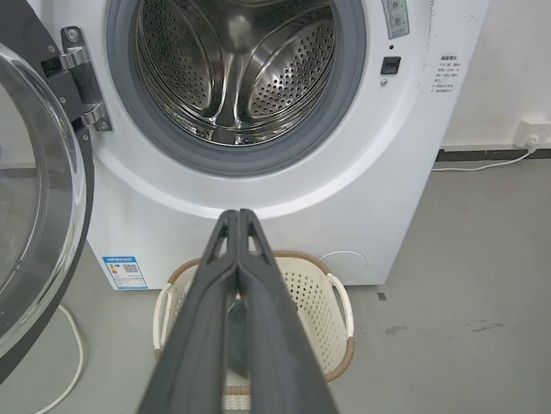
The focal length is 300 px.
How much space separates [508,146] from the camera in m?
1.09

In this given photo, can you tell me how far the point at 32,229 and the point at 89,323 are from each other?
0.40m

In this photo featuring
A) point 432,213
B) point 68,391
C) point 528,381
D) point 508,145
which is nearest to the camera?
point 68,391

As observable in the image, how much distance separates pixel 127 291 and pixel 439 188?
0.97 metres

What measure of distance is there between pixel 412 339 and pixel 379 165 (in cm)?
37.2

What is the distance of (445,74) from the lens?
1.285 feet

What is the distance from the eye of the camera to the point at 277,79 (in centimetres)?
66.9

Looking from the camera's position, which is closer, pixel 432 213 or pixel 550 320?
pixel 550 320

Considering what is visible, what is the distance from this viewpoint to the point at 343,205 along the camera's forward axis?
20.30 inches

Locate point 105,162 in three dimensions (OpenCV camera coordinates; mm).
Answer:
(-267, -70, 439)

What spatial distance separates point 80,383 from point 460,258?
0.88 m

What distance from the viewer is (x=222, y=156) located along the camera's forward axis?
1.578 feet

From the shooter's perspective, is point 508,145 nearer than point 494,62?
No

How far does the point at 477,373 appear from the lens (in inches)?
22.22

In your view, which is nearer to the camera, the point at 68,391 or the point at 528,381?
the point at 68,391

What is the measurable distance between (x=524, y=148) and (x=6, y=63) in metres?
1.39

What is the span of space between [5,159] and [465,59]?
54.1 cm

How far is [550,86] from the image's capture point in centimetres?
97.8

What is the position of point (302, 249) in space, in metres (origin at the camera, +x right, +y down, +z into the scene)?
(0.050, 0.081, 0.578)

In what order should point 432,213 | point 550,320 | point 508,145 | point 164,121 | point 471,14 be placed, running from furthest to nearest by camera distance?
1. point 508,145
2. point 432,213
3. point 550,320
4. point 164,121
5. point 471,14

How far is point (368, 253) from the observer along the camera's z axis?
60.2 centimetres

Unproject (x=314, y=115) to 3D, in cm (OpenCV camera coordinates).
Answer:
(5.8, -13.7, 44.8)

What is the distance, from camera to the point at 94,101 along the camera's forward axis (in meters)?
0.39
